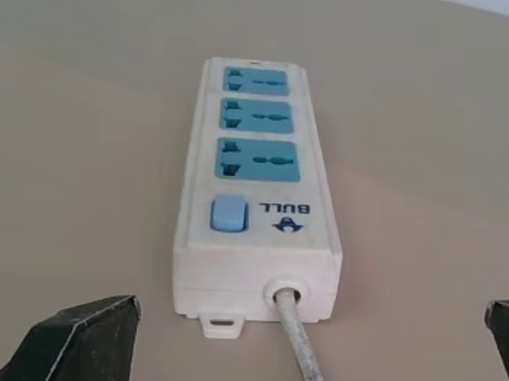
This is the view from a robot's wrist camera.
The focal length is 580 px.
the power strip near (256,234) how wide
6.0cm
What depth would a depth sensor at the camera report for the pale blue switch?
21.2cm
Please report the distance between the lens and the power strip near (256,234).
21.0cm
